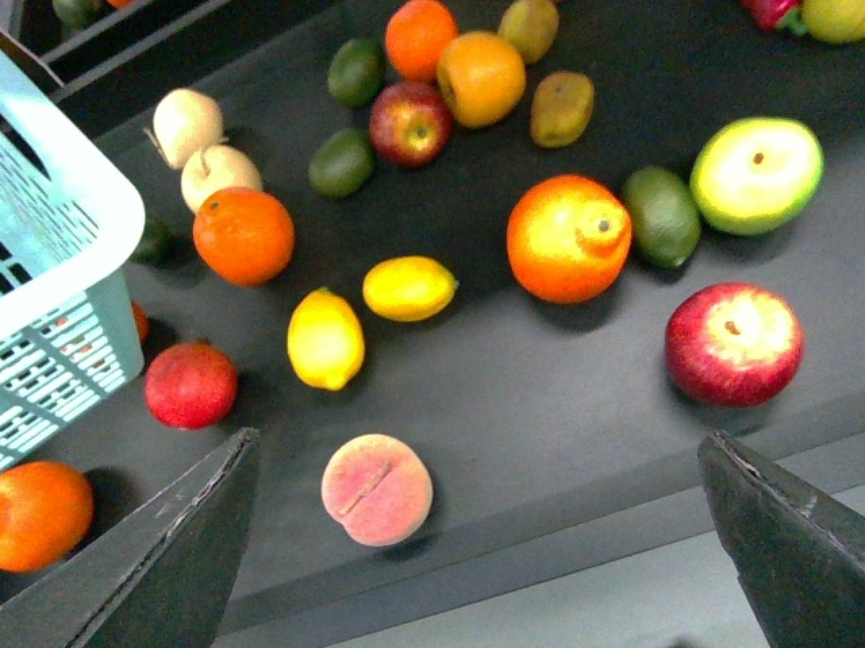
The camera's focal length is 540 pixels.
Along the gripper's pointing direction, the peach @ (377, 488) lies ahead of the fingertips by 19.1 cm.
Relative to the gripper, the peach @ (377, 488) is on the left.
The lateral move that lines the hand up with the pomegranate @ (189, 386) is 21.5 cm to the left.
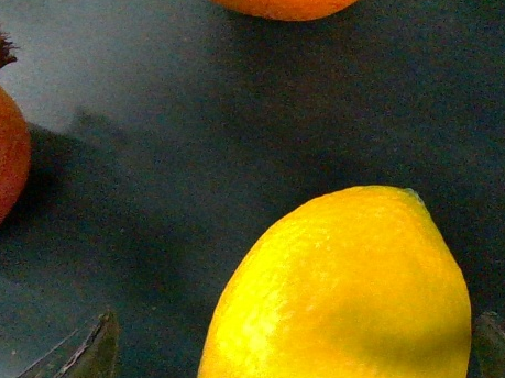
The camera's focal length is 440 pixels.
The lateral move that lines the hand up with the lemon @ (332, 341) is 0.6 cm to the right.
